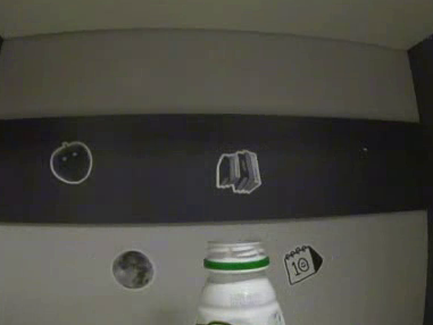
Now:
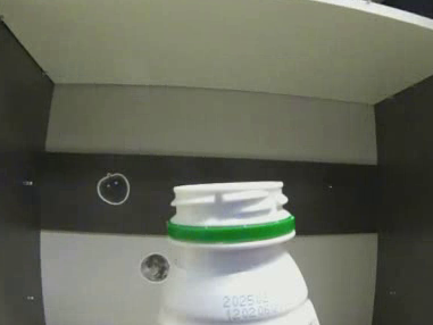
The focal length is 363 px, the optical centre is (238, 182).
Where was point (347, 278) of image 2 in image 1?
[386, 271]
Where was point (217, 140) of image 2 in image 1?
[210, 93]
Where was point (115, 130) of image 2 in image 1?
[75, 87]
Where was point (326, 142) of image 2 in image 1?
[353, 95]
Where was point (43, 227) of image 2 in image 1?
out of view
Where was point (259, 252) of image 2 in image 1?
moved
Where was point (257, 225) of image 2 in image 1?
moved
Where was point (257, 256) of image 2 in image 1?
moved
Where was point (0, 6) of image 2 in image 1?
out of view
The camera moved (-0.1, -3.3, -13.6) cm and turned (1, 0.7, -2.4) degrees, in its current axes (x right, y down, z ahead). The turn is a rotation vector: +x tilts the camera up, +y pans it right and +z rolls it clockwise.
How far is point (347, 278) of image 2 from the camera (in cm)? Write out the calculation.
Match in image 1: (386, 271)
Lens distortion: too large to triangulate
Estimated depth ~ 52.0 cm
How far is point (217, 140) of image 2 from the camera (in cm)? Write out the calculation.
Match in image 1: (210, 93)
Lens distortion: too large to triangulate
Estimated depth ~ 50.8 cm
